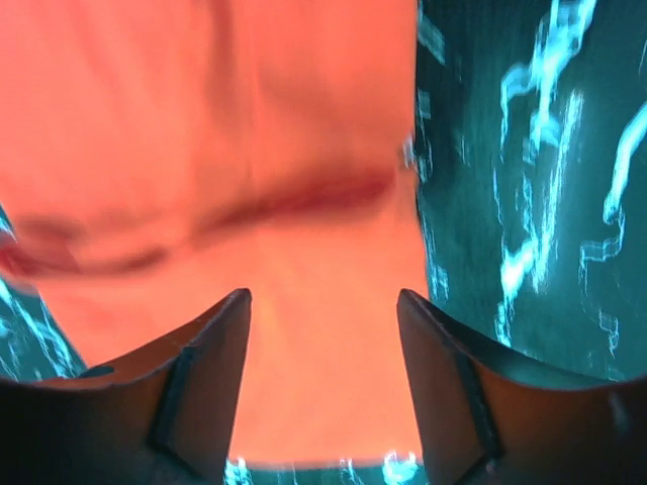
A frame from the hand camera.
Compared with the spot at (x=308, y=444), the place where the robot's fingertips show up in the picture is higher.
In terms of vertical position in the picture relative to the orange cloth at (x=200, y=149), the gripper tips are further down.
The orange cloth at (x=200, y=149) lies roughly 90 millimeters from the fingertips.
